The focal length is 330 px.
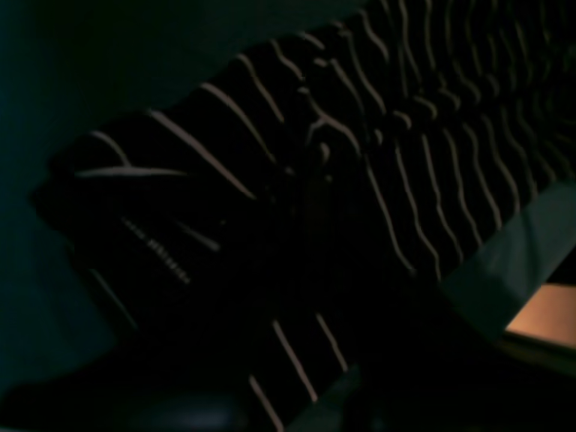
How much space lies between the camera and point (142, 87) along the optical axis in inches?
6.94

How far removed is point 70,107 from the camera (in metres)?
0.164

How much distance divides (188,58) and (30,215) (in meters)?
0.111

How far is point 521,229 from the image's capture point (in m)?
0.308

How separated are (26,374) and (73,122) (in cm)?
12.0

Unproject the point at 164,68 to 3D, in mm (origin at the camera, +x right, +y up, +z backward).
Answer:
(-66, 79, -180)

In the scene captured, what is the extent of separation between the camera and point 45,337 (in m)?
0.160

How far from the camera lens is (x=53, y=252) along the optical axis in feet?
0.527

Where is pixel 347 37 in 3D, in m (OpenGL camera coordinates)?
(0.040, 0.119, -0.216)

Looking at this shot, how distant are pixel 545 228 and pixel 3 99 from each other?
1.451 ft

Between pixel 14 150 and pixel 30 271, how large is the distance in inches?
2.20

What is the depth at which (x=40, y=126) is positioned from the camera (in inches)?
6.27

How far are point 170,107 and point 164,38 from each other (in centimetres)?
3.9

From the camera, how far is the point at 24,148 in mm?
157

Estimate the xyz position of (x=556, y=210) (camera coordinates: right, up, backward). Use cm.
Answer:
(29.5, 0.6, -33.5)

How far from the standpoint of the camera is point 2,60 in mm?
153

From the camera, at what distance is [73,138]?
16.4 cm

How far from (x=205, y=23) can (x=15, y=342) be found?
0.187 meters
